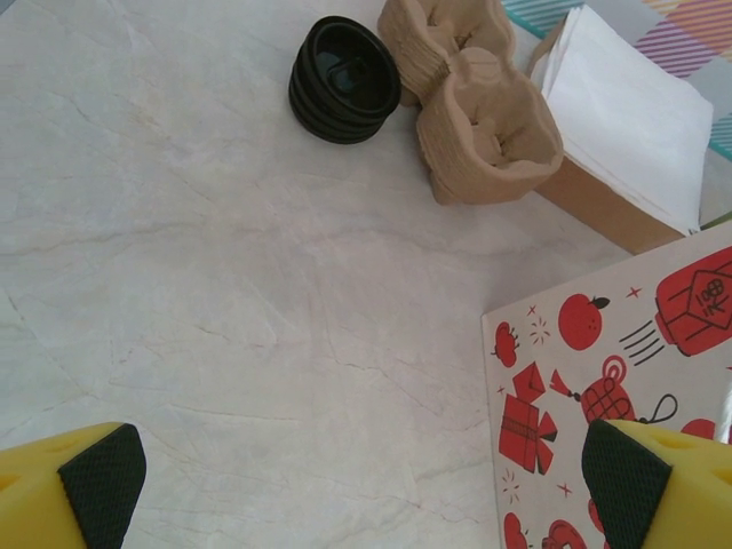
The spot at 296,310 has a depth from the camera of 34.2 cm.
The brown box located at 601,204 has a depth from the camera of 44.8 cm.
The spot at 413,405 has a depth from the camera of 35.0 cm.
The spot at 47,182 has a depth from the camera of 30.8 cm.
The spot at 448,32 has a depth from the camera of 42.2 cm.
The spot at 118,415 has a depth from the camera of 28.0 cm.
